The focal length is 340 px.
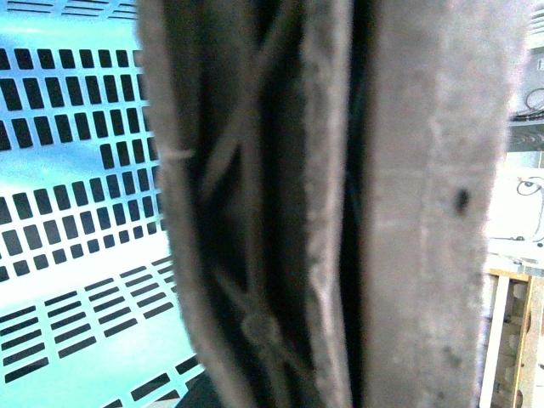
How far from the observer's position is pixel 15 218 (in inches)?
9.77

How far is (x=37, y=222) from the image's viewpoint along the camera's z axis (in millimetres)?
258
